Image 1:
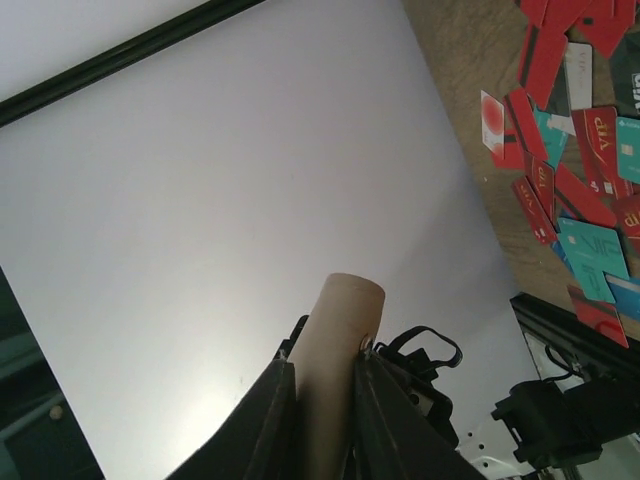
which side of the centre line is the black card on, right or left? right
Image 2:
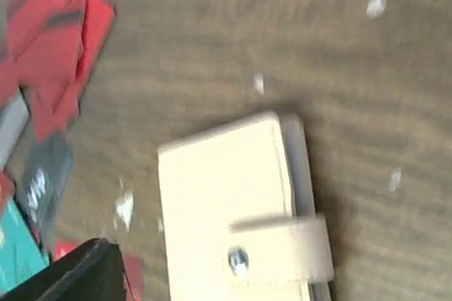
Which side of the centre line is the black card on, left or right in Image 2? left
